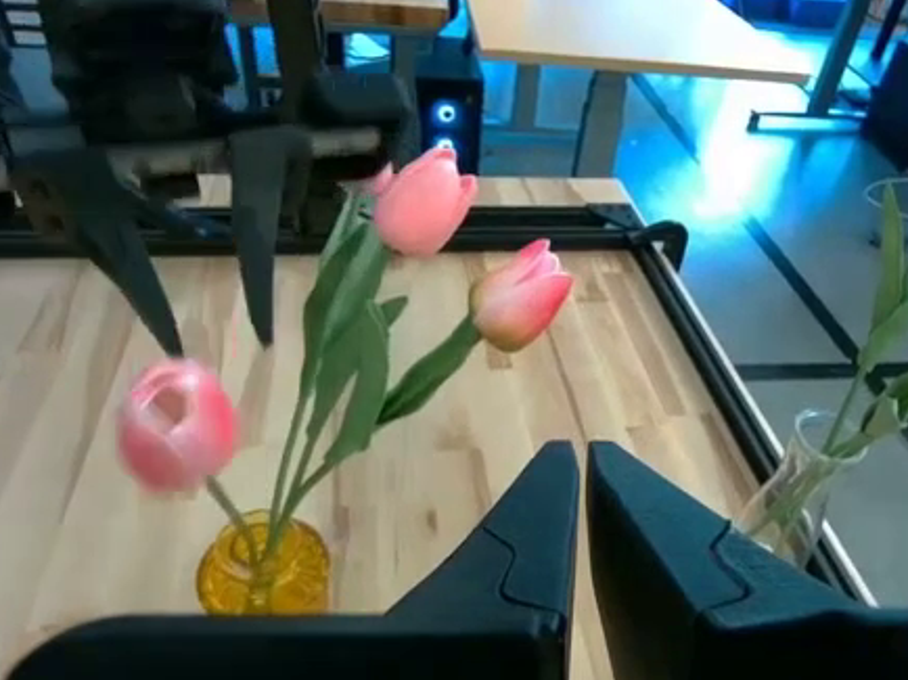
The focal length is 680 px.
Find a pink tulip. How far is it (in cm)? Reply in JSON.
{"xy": [517, 296], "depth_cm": 28.1}
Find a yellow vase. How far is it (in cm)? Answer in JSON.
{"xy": [285, 588], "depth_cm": 38.2}
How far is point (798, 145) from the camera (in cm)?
338.4
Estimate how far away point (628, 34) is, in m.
1.580
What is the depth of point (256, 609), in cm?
37.4
